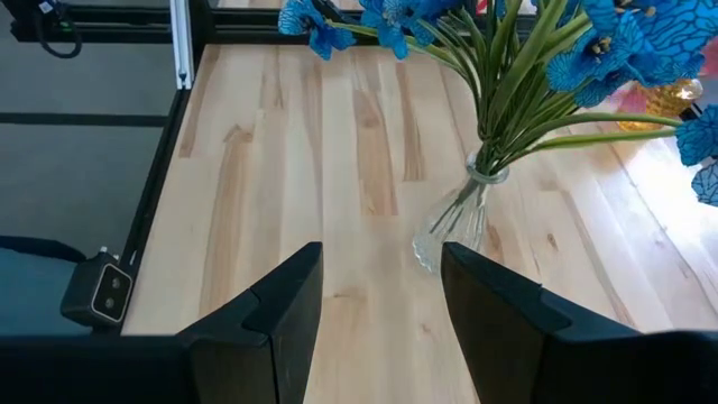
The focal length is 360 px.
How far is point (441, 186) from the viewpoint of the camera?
1.469ft

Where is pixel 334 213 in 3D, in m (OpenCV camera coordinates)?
(-0.024, 0.017, 0.417)

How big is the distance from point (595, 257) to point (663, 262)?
79 mm

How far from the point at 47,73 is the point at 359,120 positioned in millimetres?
1944

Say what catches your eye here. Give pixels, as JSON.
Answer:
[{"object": "clear vase", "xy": [454, 229]}]

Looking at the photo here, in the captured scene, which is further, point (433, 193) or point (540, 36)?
point (433, 193)

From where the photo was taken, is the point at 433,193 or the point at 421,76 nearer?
the point at 433,193

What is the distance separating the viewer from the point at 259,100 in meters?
0.516

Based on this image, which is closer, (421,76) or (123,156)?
(421,76)

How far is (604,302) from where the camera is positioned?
37.5 centimetres

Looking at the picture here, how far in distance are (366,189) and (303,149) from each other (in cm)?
10.0

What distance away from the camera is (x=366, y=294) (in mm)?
366

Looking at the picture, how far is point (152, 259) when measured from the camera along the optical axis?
0.373 metres

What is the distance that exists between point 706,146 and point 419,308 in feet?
0.943

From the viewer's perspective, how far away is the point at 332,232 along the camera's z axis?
1.324 ft

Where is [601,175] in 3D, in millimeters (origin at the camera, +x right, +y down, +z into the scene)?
(322, -31, 473)

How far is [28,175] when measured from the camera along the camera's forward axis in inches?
54.26

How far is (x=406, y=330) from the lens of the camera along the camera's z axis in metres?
0.349
